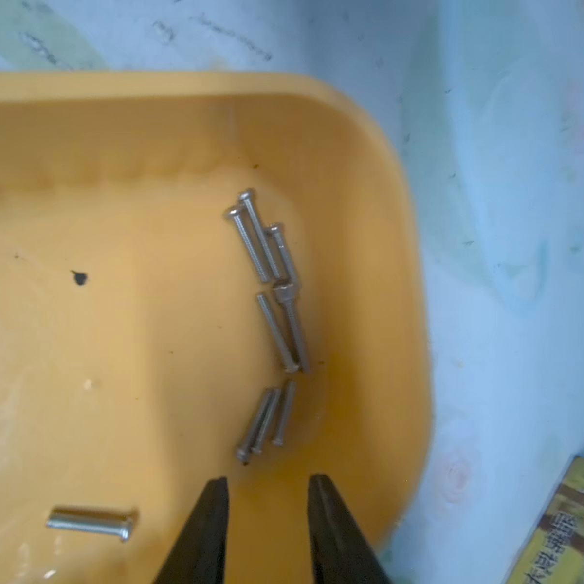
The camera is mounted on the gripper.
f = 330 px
Which direction, up or down in its own view, must the hand go to point right at the small screw at (234, 213)?

up

Say whether the small screw at (234, 213) is left of the gripper. Return a boolean.

true

What's the approach distance from the fingertips to the small screw at (234, 213) (cm)? Roughly is fine.

9 centimeters

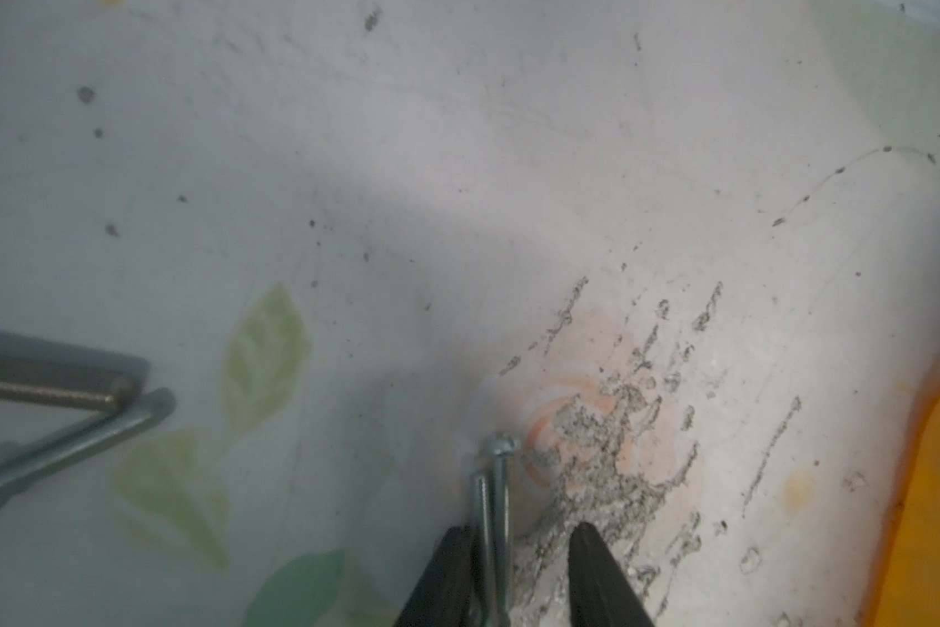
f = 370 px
Which direction, up or down in its own view, must the hand go to point right at the screw at (500, 447)?

up

What's the approach distance from the fingertips to the screw at (500, 447) (cm)? Roughly is fine.

1 centimeter

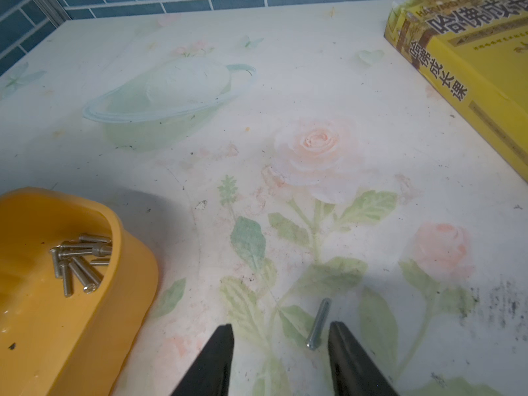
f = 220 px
Which direction, up or down in its own view, must the hand go to point right at the yellow tray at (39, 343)?

down

What's the approach distance from the fingertips to the yellow book (cm)? Roughly is fine.

20 centimeters

